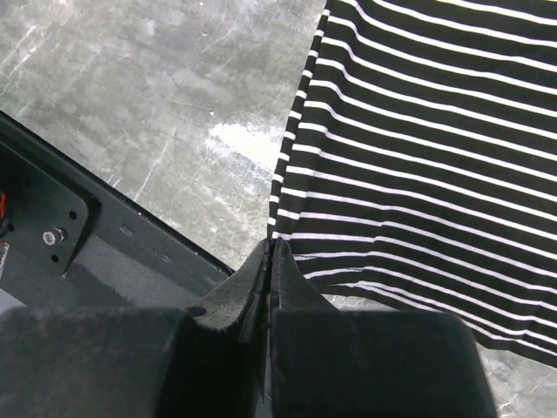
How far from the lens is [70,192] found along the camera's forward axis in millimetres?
230

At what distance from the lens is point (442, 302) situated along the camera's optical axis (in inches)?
7.91

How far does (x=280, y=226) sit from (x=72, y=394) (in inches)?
6.73

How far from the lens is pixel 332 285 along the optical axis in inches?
8.28

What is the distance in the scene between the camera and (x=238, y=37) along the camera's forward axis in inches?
7.55

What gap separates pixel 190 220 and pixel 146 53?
0.106m

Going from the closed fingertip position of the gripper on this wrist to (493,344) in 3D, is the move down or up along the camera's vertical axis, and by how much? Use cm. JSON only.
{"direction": "down", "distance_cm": 6.3}

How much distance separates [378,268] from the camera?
20.4 cm

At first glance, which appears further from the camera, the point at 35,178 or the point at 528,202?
the point at 35,178

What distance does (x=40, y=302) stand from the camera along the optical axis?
0.264 m

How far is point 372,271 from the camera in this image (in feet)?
0.673

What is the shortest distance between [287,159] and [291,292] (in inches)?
4.89

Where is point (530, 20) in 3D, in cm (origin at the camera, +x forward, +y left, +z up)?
(16.0, -11.6, 8.8)

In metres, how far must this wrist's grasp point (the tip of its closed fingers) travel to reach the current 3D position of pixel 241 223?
0.074

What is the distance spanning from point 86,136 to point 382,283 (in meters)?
0.215

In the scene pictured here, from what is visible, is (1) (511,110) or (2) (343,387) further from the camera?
(1) (511,110)

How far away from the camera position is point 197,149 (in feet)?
0.701

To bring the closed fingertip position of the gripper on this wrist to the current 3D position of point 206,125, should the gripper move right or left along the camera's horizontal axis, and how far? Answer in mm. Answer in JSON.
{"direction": "left", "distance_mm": 43}

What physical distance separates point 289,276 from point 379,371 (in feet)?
0.235

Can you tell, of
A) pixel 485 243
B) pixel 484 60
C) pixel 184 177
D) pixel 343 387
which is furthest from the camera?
pixel 184 177

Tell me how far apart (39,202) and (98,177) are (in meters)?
0.047

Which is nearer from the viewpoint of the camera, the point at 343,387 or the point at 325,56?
the point at 343,387

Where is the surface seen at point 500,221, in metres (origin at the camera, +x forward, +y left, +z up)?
(0.184, -0.117, -0.008)

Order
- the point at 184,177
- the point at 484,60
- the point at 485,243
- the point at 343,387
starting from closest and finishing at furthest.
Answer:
the point at 343,387
the point at 484,60
the point at 485,243
the point at 184,177

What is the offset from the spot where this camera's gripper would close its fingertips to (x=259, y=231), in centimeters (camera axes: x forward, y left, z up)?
(6.9, 1.1, 0.3)

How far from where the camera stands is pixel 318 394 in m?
0.029

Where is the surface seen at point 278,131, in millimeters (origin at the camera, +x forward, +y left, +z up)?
(200, 4, 45)
